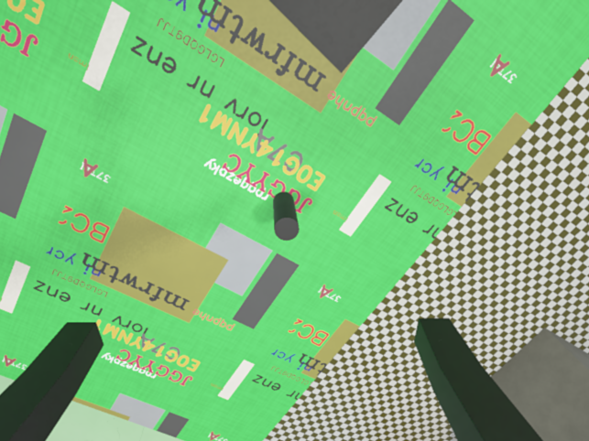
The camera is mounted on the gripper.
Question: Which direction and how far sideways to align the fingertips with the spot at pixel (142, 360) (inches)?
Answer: left 6.9 inches

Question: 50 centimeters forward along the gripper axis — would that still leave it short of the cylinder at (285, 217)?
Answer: nope

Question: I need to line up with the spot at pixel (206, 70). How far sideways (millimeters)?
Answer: left 64 millimeters

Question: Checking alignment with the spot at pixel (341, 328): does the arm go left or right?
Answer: right

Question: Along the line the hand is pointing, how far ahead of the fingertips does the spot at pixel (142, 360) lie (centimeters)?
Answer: 25.7 centimeters

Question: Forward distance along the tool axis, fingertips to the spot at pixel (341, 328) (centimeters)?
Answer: 27.3 centimeters

